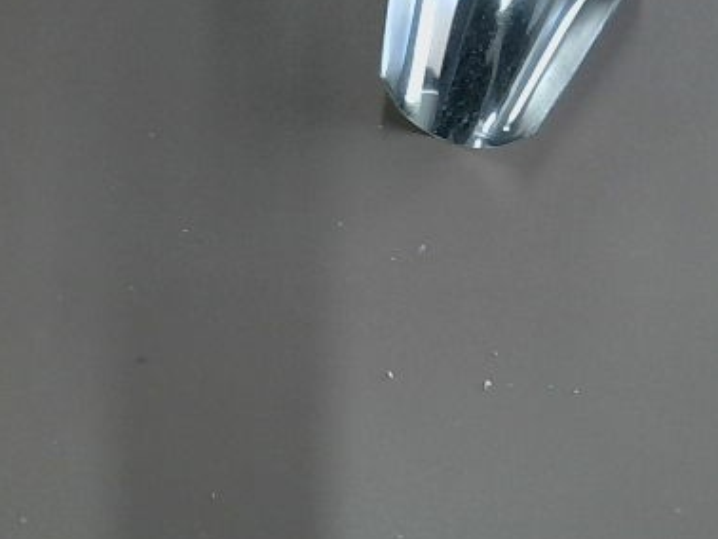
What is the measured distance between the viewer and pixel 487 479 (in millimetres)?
369

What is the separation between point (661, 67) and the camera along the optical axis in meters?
0.360

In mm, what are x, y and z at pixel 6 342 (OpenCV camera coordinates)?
(-151, 31, 383)

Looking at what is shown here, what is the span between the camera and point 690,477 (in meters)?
0.362

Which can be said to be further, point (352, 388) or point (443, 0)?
point (352, 388)

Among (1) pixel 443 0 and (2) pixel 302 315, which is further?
(2) pixel 302 315

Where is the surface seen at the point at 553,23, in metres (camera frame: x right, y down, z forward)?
(0.076, -0.096, 0.338)

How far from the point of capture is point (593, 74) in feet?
1.187

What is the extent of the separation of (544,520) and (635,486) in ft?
0.131

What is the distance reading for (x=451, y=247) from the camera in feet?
1.208

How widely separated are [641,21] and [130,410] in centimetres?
27.1

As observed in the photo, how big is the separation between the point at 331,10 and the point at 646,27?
0.133 metres

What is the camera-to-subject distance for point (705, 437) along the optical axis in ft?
1.186

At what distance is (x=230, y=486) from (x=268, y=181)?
13.0cm

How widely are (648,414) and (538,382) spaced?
4.7 cm

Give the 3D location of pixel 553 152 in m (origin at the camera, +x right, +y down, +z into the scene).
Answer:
(0.081, -0.049, 0.364)

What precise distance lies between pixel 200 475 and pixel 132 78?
0.565 feet

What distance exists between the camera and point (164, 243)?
378 millimetres

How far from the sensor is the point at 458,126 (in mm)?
355

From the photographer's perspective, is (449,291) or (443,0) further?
(449,291)

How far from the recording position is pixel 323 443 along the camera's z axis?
0.374m
